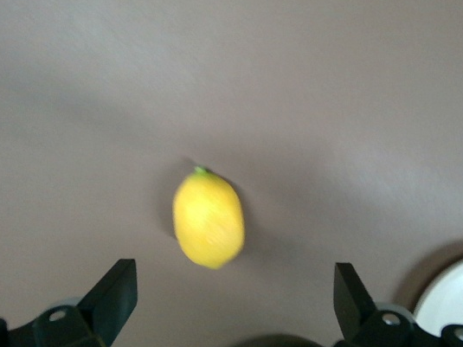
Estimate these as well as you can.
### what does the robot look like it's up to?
probably reaching to pick something up

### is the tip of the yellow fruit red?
no, it's green

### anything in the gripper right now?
No, the jaws are open and not holding anything.

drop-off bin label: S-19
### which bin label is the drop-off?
S-19

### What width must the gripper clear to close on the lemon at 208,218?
about 5.9 cm

